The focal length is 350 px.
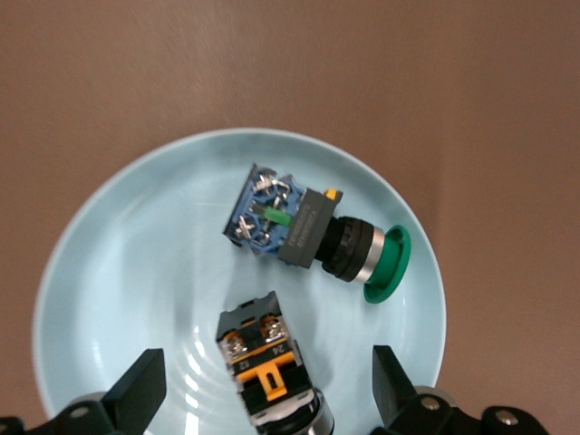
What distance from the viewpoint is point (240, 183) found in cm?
16.9

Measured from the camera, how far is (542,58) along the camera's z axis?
0.628 ft

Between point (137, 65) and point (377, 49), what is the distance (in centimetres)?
11.9

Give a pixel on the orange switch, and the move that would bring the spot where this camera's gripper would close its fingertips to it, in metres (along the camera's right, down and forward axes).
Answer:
(270,367), offset (0.001, -0.003, -0.022)

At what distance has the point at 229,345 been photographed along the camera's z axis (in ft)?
0.472

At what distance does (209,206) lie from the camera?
169 millimetres

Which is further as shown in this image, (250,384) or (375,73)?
(375,73)

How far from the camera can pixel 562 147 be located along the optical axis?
196mm

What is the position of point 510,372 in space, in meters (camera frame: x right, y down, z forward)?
(0.124, 0.086, 0.198)

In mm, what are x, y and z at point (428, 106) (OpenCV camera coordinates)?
(71, -61, 184)

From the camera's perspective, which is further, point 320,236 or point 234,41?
point 234,41

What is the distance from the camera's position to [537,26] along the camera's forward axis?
0.190 m

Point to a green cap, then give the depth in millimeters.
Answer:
(390, 265), 153 millimeters

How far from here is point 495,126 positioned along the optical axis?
0.190 meters

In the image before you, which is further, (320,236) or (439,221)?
(439,221)

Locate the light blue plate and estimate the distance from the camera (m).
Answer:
[119,263], 0.164 m

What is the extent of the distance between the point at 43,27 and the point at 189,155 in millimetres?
89

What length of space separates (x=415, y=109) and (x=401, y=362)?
132mm

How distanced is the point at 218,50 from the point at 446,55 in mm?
118

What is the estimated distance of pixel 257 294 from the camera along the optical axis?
0.572ft
